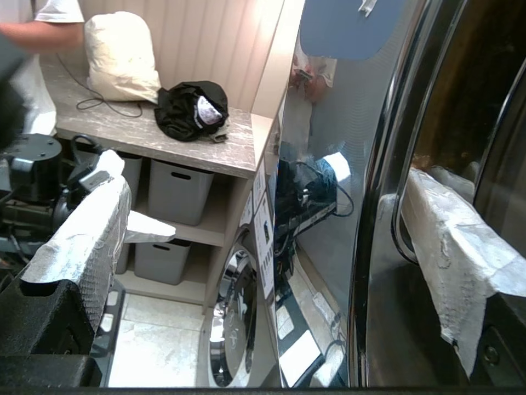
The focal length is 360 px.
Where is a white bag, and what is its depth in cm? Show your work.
Pixel: (124, 77)
Edges: (88, 60), (153, 56)
Span in pixels = √((153 − 88)² + (60 − 56)²) = 65 px
Actual span ≈ 23.5 cm
Depth = focal length × actual span ÷ span in pixels = 360 × 23.5 ÷ 65 = 130.2 cm
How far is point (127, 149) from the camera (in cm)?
119.1
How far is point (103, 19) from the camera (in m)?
1.28
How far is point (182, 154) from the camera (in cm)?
121.6
